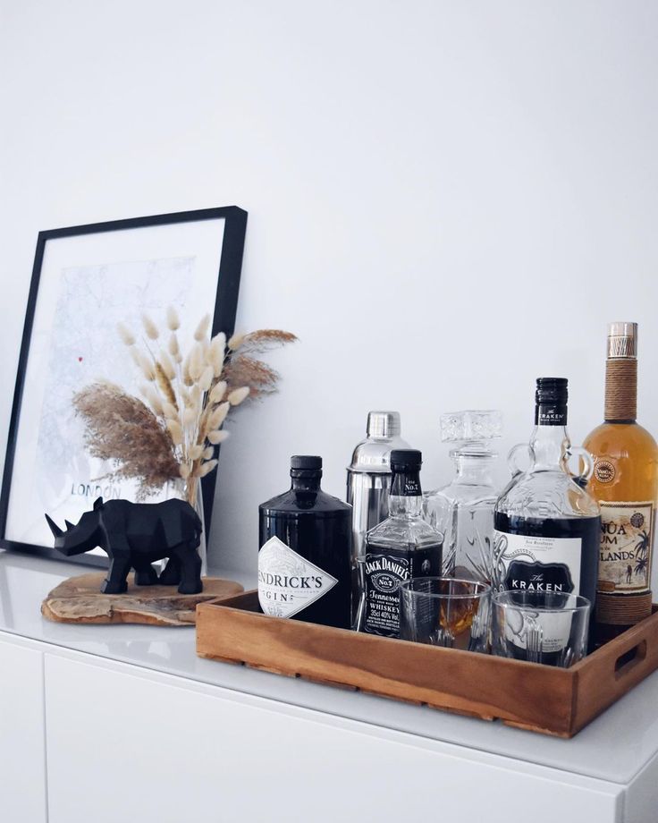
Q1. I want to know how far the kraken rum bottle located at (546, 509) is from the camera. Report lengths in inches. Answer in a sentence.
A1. The kraken rum bottle located at (546, 509) is at a depth of 44.9 in.

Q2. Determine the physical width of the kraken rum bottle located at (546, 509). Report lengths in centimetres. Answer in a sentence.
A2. Edge to edge, the kraken rum bottle located at (546, 509) spans 9.6 cm.

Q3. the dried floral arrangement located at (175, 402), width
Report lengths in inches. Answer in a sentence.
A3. Edge to edge, the dried floral arrangement located at (175, 402) spans 11.0 in.

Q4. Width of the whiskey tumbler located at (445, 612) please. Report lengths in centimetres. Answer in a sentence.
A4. Width-wise, the whiskey tumbler located at (445, 612) comes in at 8.4 cm.

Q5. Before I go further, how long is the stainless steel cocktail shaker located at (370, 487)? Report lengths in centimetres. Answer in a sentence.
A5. The estimate for the length of the stainless steel cocktail shaker located at (370, 487) is 24.6 cm.

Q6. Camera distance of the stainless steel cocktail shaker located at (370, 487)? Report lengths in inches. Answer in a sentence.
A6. Measured from the camera, the stainless steel cocktail shaker located at (370, 487) is 54.0 in away.

